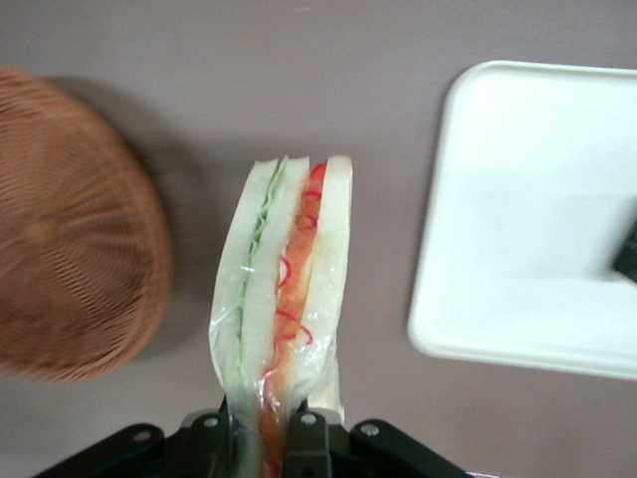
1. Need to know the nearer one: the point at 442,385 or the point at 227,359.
It's the point at 227,359.
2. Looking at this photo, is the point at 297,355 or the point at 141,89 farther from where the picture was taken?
The more distant is the point at 141,89.
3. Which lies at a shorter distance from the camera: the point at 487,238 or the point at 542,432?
The point at 487,238 is nearer.
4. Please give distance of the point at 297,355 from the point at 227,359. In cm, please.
Around 2.6 centimetres, point to point.
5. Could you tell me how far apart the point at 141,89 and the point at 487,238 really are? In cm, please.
Somewhere around 33.6 centimetres.
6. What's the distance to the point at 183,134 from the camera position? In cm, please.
Maybe 34.8 centimetres.
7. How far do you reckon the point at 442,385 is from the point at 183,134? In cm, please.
About 36.0 centimetres.
